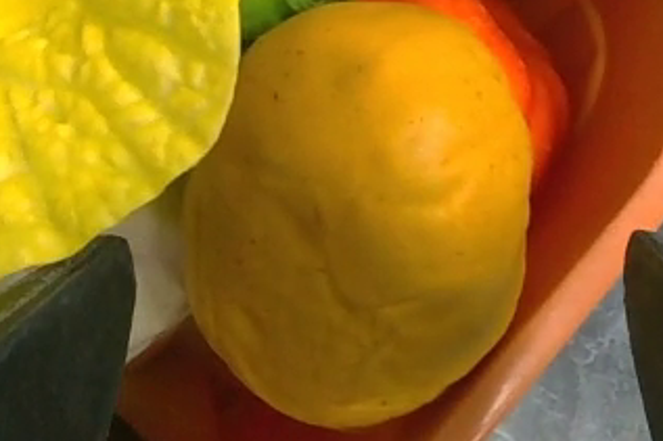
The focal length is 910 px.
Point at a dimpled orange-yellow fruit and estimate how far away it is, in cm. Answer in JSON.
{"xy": [362, 176], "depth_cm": 13.6}
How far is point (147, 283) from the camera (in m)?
0.164
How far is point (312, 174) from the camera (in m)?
0.138
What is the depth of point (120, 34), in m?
0.132
